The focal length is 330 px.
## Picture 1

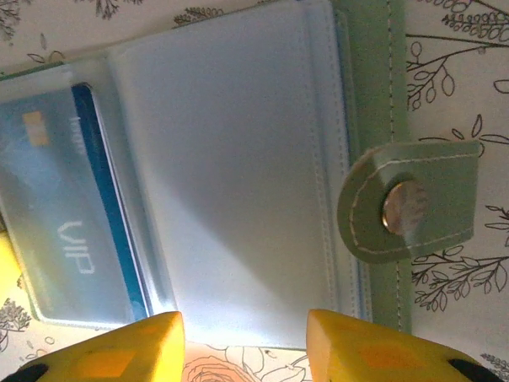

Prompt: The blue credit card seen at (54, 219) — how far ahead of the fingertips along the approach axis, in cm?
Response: 3.6cm

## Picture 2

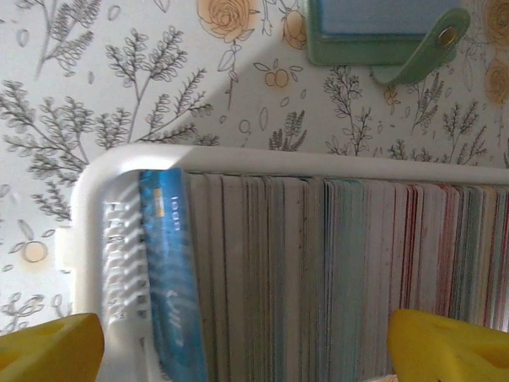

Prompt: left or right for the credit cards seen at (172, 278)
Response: Left

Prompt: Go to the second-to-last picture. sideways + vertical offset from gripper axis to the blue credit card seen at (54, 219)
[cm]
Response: Left: 6.9cm, up: 1.6cm

